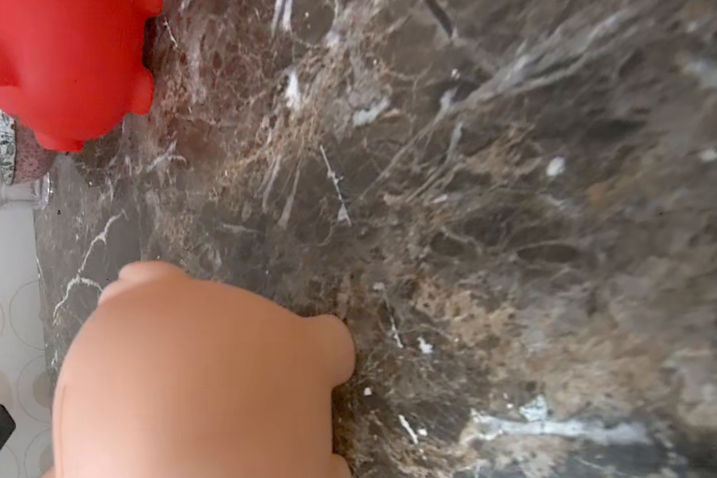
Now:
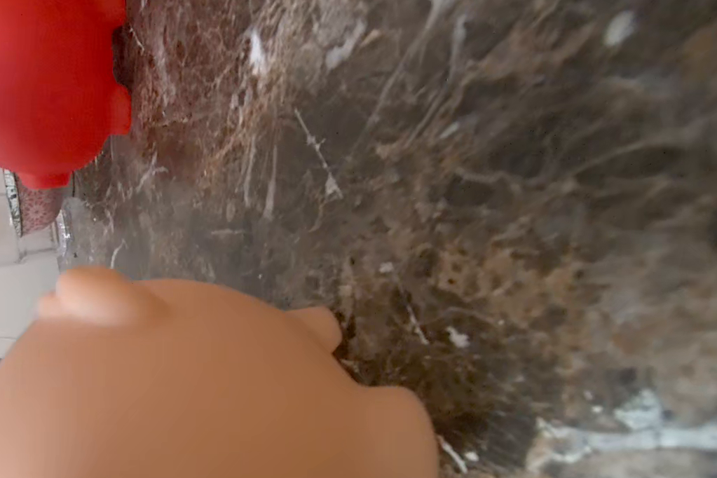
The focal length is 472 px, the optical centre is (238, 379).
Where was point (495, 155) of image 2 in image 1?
[468, 225]
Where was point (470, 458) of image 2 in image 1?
[421, 433]
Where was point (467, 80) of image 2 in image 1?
[458, 167]
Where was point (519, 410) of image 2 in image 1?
[460, 402]
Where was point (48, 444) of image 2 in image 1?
[138, 381]
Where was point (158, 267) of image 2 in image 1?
[160, 243]
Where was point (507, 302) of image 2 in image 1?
[462, 326]
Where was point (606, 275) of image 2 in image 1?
[527, 319]
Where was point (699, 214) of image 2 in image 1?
[583, 292]
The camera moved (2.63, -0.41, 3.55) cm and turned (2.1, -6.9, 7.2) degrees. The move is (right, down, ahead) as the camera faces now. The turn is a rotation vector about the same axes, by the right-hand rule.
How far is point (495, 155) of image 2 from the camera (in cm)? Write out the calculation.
Match in image 1: (468, 225)
Lens distortion: small, but non-square pixels can throw off triangulation
Estimated depth ≈ 9.6 cm
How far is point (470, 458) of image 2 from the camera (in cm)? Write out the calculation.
Match in image 1: (421, 433)
Lens distortion: small
Without the rotation = (421, 433) rotated by (-2.1, 6.9, -7.2) degrees = (498, 426)
Parallax in y = 426 - 458 = -32 px
Pixels from centre = 426 - 379 = 47 px
Depth = (focal length · move down - pixels from centre · move ahead) / parallax = (472 · (-0.41) - 47 · 3.55) / (-32) = (-193.52 - 166.85) / (-32) = -360.37 / (-32) = 11.3 cm
